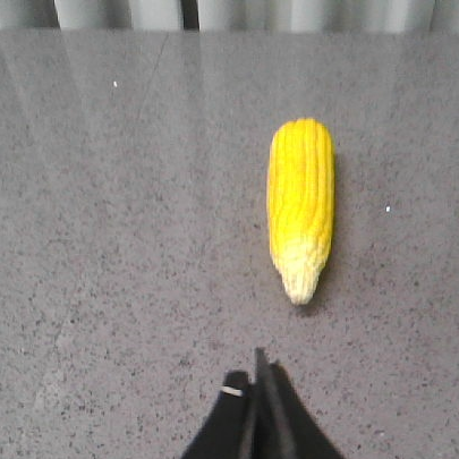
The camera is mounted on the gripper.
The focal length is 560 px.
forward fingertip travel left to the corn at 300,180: 29.6 cm
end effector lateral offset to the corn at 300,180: right 3.3 cm
